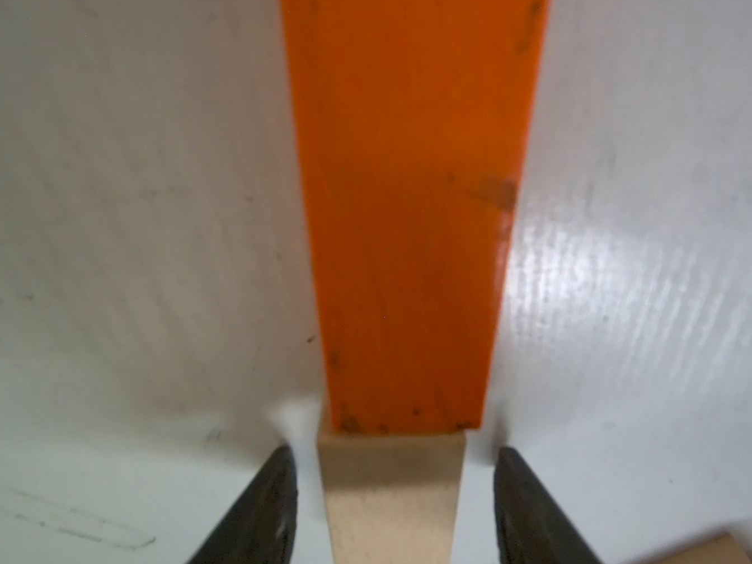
**What about the beige block at pixel x=393, y=479, within 1 cm of the jaw tips?**
No.

